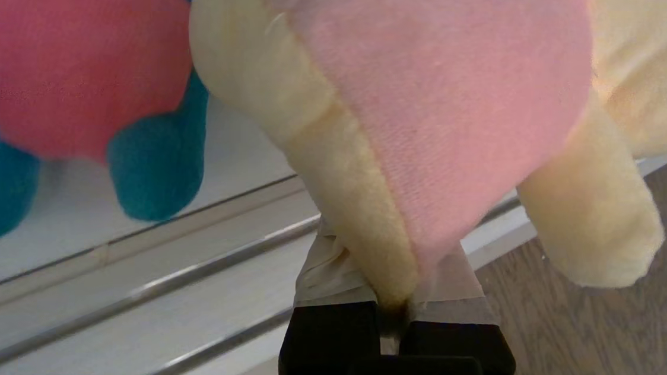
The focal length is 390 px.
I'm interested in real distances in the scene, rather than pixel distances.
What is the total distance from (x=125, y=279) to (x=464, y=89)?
0.563 feet

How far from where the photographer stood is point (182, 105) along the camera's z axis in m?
0.138

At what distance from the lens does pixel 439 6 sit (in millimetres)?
72

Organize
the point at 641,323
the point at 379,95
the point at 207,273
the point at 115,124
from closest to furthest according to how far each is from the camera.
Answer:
the point at 379,95, the point at 115,124, the point at 207,273, the point at 641,323

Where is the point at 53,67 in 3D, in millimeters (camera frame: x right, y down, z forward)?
(-87, -37, 121)

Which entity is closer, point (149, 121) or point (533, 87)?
point (533, 87)

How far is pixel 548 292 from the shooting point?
346 mm

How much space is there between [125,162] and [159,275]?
72 mm

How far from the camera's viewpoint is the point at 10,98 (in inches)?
4.77

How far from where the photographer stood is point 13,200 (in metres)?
0.135

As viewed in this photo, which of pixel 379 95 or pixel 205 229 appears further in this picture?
pixel 205 229

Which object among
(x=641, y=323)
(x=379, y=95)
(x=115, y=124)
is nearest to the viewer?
(x=379, y=95)

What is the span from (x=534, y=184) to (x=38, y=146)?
155 mm

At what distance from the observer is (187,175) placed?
140 millimetres

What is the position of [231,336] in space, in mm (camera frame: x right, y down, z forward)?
(-51, 75, 193)

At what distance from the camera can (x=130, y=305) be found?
17.8 cm

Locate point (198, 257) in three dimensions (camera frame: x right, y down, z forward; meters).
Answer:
(-0.067, 0.034, 0.191)

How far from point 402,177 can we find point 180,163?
92mm

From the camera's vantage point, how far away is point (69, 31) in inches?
4.69

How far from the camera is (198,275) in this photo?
0.190m

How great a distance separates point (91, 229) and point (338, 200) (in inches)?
5.63

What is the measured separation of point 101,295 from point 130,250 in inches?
0.91

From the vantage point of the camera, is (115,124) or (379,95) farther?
(115,124)
